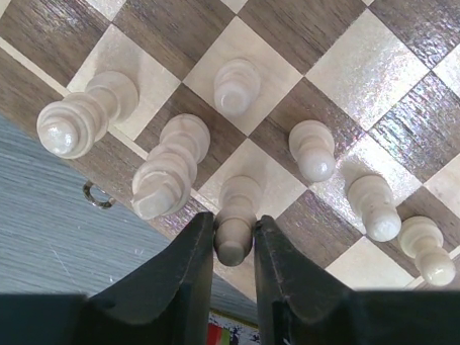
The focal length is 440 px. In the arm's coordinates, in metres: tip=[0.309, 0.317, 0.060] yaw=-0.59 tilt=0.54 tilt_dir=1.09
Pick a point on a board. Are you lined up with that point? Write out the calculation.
Board: pixel (412, 63)
Going straight down, the gripper lands at: (231, 222)
Error right in the picture ≈ 0.061 m
Error up in the picture ≈ 0.051 m
Picture right, in the arm's axes = (cos(yaw), sin(yaw)) = (cos(-0.59), sin(-0.59)) = (0.831, -0.556)
Picture up, in the arm's axes = (-sin(yaw), cos(yaw)) = (0.556, 0.831)
Move = error right · picture right + error up · picture up = 0.061 · (0.831, -0.556) + 0.051 · (0.556, 0.831) = (0.079, 0.008) m
Goal = tip + move = (0.309, 0.317) + (0.079, 0.008) = (0.388, 0.325) m
Distance to move = √(0.079² + 0.008²) = 0.079 m
Lined up (within 0.02 m)? 0.079 ≥ 0.02, so no
